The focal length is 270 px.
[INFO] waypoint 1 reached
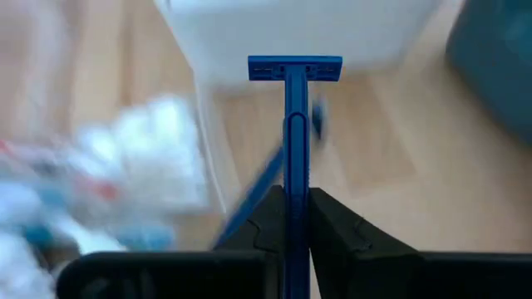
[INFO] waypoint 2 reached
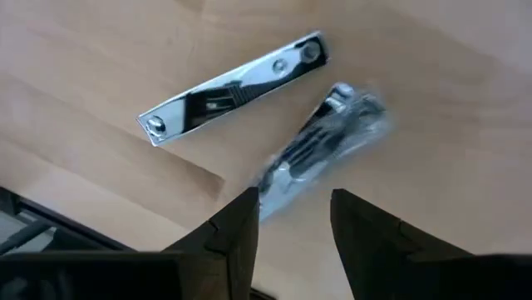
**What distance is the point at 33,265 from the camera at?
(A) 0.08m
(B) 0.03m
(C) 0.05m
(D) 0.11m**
B

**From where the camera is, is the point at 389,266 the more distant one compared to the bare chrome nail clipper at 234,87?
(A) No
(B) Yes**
A

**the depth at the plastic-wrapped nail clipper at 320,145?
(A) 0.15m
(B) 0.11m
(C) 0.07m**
B

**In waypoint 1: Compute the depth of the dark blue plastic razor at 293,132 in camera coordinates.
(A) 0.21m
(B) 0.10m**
B

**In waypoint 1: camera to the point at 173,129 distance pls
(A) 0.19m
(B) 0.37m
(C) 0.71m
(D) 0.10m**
A

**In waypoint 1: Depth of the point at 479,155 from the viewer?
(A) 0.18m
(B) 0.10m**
A

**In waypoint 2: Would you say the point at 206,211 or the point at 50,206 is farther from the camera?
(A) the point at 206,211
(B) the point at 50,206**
B

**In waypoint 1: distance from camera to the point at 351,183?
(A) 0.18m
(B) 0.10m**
A

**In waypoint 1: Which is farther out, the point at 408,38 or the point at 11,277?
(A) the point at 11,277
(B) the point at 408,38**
B

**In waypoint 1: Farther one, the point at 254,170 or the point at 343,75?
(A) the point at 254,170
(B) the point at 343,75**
B

